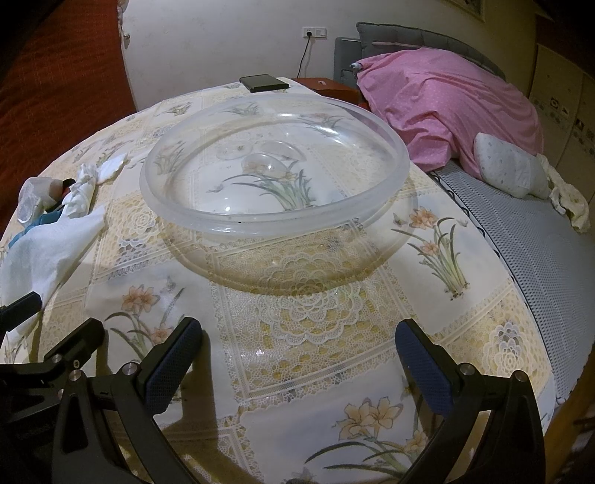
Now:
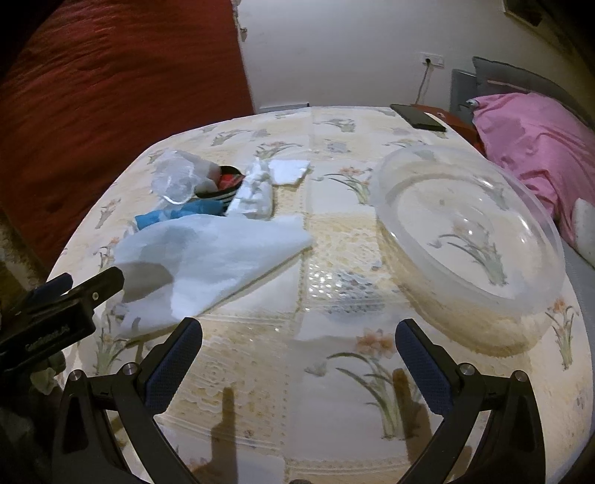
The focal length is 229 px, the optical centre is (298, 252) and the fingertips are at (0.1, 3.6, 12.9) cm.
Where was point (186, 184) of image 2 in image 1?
[28, 204]
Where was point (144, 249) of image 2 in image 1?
[11, 267]
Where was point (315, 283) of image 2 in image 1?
[102, 257]
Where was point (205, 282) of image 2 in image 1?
[43, 279]
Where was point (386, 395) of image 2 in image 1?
[145, 351]
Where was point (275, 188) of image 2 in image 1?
[99, 186]
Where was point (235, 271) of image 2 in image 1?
[55, 264]
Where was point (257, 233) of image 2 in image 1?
[65, 229]
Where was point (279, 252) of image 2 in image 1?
[79, 239]
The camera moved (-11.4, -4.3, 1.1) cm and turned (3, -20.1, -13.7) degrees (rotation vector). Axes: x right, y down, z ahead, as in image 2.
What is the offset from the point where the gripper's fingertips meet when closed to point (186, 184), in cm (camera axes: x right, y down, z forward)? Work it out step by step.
Match in image 1: (28, 204)
Lens distortion: too large to triangulate
Estimated depth ≈ 18.4 cm
Right of the camera ≈ -10.1 cm
Down from the camera ≈ -6.2 cm
From the fingertips = (right, down, depth) - fingertips = (-10.1, -6.2, 18.4) - (0.1, 3.6, 12.9) = (-10.2, -9.8, 5.5) cm
Between the fingers? no
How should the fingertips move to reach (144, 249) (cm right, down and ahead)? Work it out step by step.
Match in image 1: (11, 267)
Lens distortion: too large to triangulate
Estimated depth ≈ 17.2 cm
Right of the camera ≈ -13.8 cm
Down from the camera ≈ -0.3 cm
From the fingertips = (right, down, depth) - fingertips = (-13.8, -0.3, 17.2) - (0.1, 3.6, 12.9) = (-13.9, -3.9, 4.3) cm
Between the fingers? no
